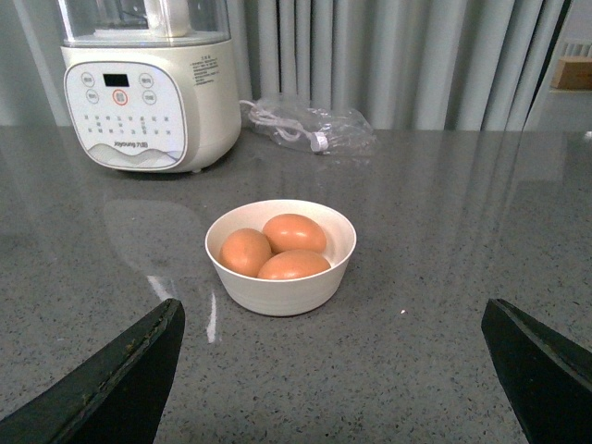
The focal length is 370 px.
How far does the arm still need to advance before the fingertips are even with the white bowl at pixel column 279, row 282?
Approx. 4.6in.

Determine if the top egg is positioned left of the end effector. (yes/no)
Yes.

If I wanted my jaws lined up with the white bowl, how far would I slide sideways?
0.8in left.

